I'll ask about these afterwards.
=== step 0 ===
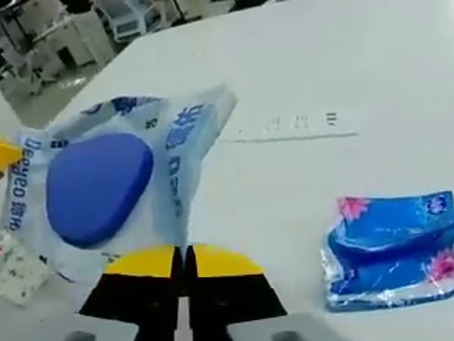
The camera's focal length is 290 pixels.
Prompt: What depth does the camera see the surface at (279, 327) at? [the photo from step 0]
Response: ~2.5 inches.

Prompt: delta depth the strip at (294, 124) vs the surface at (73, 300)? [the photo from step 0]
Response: ~4.1 inches.

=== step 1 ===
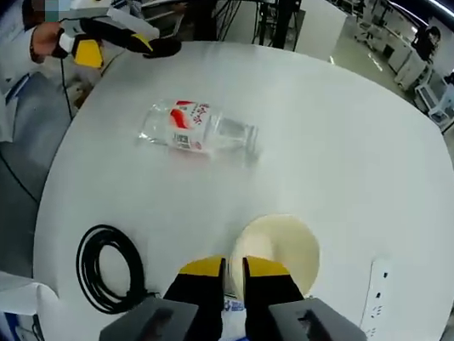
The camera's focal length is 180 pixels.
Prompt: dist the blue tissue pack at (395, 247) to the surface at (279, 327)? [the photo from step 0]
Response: ~8.0 inches.

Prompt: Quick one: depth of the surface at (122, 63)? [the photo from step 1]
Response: ~13.6 inches.

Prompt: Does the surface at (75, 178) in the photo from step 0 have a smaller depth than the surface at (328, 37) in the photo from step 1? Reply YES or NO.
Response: YES.

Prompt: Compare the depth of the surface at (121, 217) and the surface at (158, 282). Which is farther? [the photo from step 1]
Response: The surface at (121, 217).

